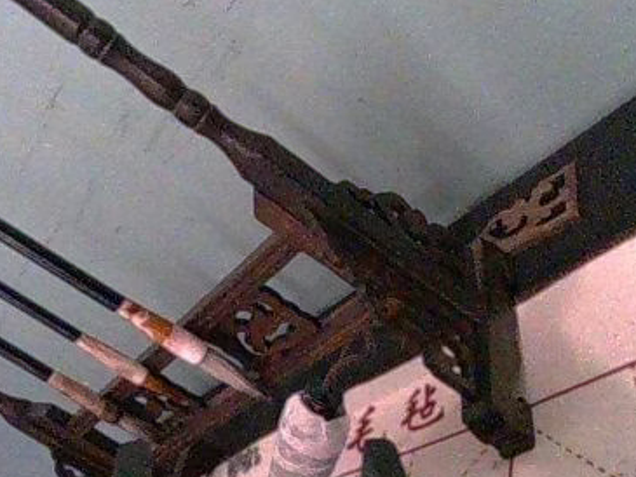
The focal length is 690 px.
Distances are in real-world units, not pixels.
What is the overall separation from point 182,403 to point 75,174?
0.552ft

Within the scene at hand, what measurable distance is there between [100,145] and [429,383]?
235 mm

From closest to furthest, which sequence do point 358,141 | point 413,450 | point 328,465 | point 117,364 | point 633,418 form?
1. point 328,465
2. point 633,418
3. point 413,450
4. point 117,364
5. point 358,141

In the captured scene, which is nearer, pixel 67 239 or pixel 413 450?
pixel 413 450

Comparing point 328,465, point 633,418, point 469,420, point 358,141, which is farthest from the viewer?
point 358,141

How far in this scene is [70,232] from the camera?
460mm

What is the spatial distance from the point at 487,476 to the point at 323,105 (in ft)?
0.646

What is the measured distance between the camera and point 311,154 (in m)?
0.385

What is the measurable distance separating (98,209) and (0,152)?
72 mm

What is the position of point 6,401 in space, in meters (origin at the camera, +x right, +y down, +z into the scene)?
(-0.185, 0.097, 0.385)

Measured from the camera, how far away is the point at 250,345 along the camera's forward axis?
1.046 feet

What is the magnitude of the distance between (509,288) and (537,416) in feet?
0.220

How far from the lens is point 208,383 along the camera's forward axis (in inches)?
20.80

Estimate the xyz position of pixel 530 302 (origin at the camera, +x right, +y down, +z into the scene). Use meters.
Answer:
(0.087, 0.027, 0.299)

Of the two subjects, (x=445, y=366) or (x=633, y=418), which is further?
(x=445, y=366)

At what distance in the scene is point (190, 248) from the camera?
45.3 cm

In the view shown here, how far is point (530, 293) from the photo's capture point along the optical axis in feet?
0.992

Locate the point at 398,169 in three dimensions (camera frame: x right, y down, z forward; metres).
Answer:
(0.042, -0.037, 0.383)

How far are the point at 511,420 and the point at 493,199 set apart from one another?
0.510 ft

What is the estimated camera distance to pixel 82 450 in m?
0.390

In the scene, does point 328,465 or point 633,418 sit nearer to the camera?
point 328,465

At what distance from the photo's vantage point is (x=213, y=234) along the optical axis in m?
0.441

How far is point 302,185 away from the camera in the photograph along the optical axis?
0.250 meters
